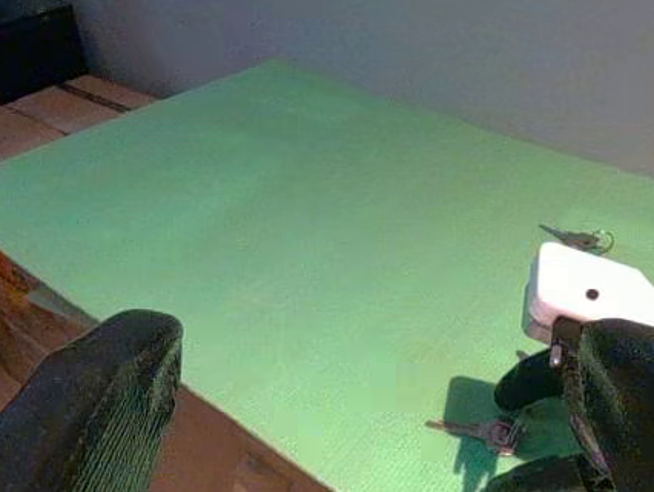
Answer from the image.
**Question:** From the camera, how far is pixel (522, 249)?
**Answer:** About 50.0 cm

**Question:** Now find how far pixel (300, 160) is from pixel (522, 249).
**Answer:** About 22.3 cm

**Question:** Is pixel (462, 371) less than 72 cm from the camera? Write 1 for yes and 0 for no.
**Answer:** 1

